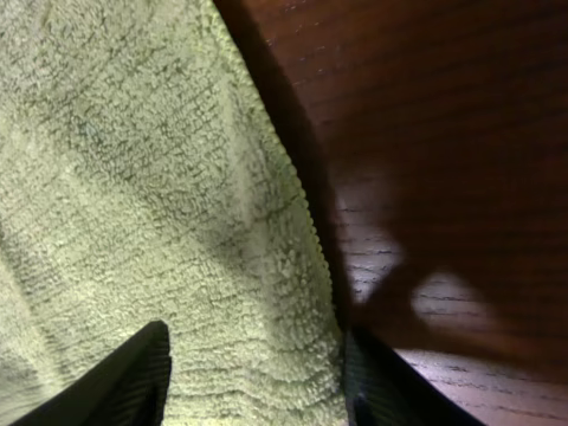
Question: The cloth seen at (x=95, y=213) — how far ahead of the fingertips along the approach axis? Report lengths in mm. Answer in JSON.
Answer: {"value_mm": 45}

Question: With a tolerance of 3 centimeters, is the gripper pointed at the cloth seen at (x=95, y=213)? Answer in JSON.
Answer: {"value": false}

